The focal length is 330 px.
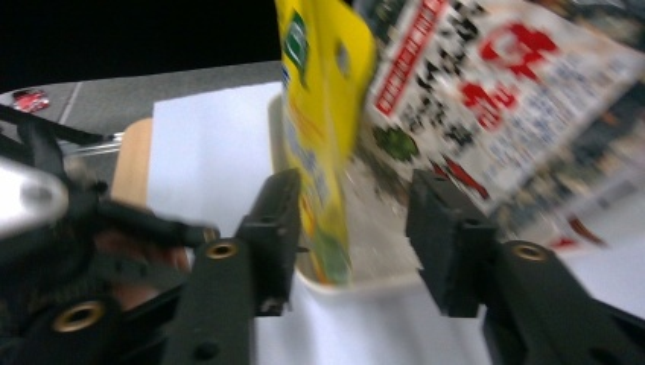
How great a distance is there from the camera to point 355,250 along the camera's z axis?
0.261 m

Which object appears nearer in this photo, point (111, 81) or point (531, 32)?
point (531, 32)

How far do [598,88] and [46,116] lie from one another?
69.34 inches

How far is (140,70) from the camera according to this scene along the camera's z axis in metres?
1.225

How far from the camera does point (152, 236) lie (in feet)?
0.483

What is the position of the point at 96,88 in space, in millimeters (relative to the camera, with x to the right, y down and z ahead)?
(-992, -410, 1445)

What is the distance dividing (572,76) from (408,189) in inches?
4.46

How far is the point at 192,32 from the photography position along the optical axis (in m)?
1.139

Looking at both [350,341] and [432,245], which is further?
[350,341]

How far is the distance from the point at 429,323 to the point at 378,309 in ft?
0.119

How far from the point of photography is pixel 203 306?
5.3cm

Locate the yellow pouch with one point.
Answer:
(323, 114)

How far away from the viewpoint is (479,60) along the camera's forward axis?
6.10 inches

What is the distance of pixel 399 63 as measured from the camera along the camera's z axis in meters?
0.181

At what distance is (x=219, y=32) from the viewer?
1157 mm

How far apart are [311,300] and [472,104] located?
6.63 inches

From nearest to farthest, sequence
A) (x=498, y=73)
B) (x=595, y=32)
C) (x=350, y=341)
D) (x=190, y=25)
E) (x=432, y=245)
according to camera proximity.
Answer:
(x=432, y=245) → (x=595, y=32) → (x=498, y=73) → (x=350, y=341) → (x=190, y=25)

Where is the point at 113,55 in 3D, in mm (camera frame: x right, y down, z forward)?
(-733, -445, 1153)
